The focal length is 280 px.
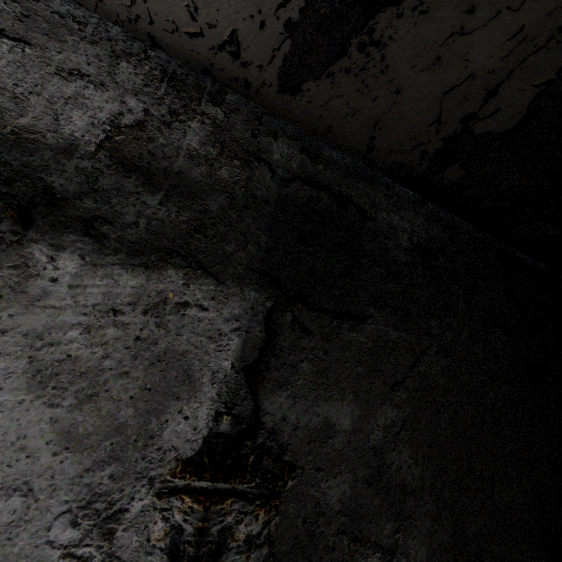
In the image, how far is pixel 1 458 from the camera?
1.32 metres

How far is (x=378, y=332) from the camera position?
250cm

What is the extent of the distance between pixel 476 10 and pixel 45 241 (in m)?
3.06

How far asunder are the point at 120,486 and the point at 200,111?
2.68 metres

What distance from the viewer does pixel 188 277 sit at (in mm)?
1935

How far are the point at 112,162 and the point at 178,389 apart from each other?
159 cm

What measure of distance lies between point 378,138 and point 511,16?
3.72 ft

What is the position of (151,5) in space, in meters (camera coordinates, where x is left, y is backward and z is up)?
(0.97, -2.11, 2.07)

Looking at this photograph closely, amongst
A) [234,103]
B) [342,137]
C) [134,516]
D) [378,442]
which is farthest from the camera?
[342,137]

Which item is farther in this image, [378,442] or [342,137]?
[342,137]

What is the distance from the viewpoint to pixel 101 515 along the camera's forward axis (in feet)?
4.63

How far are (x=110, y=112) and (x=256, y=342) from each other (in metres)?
1.97

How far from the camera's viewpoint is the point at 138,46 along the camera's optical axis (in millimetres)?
2309

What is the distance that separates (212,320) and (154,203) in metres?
0.92

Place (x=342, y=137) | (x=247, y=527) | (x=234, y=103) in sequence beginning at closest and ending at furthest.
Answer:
(x=247, y=527)
(x=234, y=103)
(x=342, y=137)

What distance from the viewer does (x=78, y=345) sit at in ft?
5.15

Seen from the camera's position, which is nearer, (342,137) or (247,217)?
(247,217)

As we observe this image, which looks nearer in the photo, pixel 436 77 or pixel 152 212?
pixel 152 212

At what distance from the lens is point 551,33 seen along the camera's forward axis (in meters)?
1.87

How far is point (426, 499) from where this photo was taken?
2.22m

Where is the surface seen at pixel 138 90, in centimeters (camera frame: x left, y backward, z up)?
(111, -219, 148)

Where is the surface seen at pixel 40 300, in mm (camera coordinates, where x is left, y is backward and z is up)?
(1330, -1557, -109)

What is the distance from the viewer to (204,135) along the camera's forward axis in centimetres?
233
